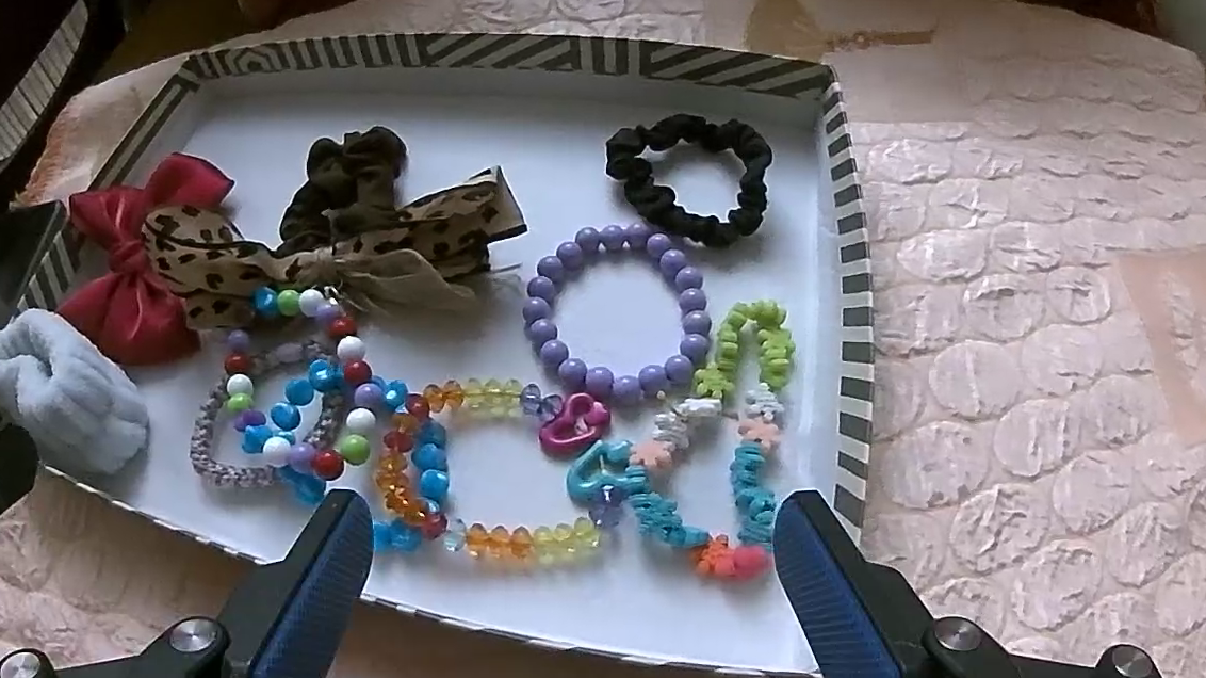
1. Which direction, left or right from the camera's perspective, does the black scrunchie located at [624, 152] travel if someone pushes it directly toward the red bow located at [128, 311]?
Left.
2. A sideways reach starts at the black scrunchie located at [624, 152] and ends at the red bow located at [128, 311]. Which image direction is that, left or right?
Left.
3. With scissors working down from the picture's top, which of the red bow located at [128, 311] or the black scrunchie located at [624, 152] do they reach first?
The black scrunchie.
